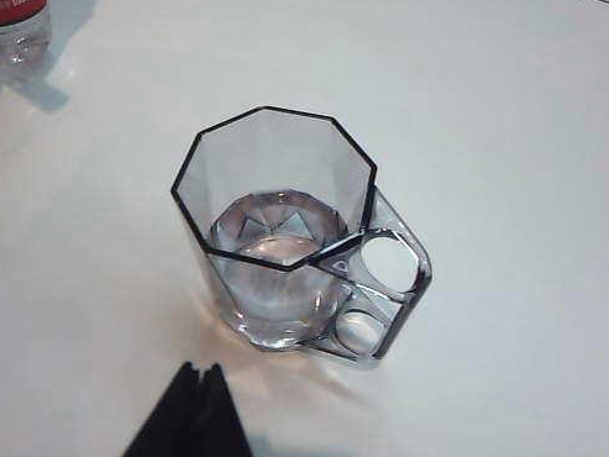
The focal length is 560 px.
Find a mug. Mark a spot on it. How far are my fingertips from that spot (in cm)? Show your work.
Where the fingertips would meet: at (204, 388), depth ≈ 9.6 cm
Mug: at (278, 197), depth ≈ 27.8 cm
Forward = object depth - fingertip depth = 27.8 - 9.6 = 18.2 cm
Right of the fingertips ≈ 2.0 cm
Down from the fingertips ≈ -2.4 cm
Total distance = √(forward² + right² + down²) = √(18.2² + 2.0² + (-2.4)²) = 18.5 cm
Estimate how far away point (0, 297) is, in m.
0.301
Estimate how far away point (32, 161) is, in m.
0.358
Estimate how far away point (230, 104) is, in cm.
38.8
